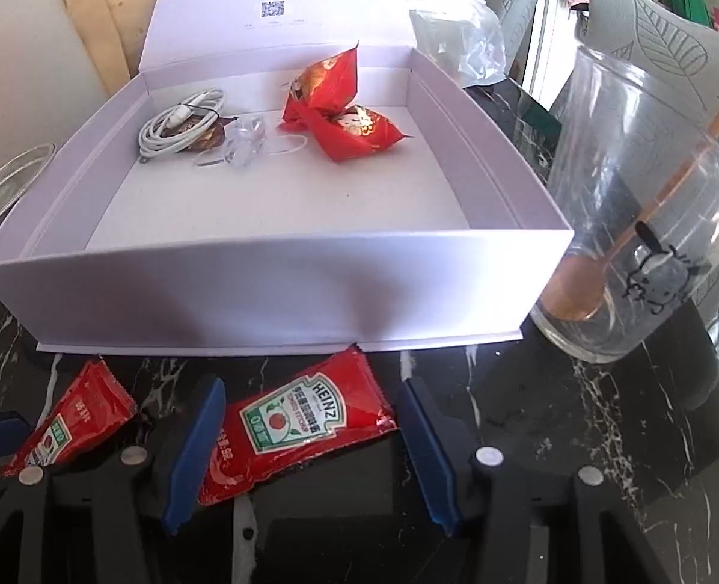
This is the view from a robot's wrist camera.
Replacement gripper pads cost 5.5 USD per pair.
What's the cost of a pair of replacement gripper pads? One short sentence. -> A pair costs 5.5 USD.
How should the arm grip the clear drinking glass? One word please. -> Gently
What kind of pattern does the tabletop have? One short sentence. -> It has white marble-like veining on a black surface.
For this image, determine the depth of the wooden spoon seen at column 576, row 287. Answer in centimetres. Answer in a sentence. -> The estimated depth of the wooden spoon seen at column 576, row 287 from the camera is 12.3 centimetres.
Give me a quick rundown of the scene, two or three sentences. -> An open pale box sits on a dark marbled tabletop, holding a coiled white cable and some red-wrapped items. Red Heinz packets lie in front of it near the gripper fingers. A clear glass with a copper-colored spoon in it stands to the right.
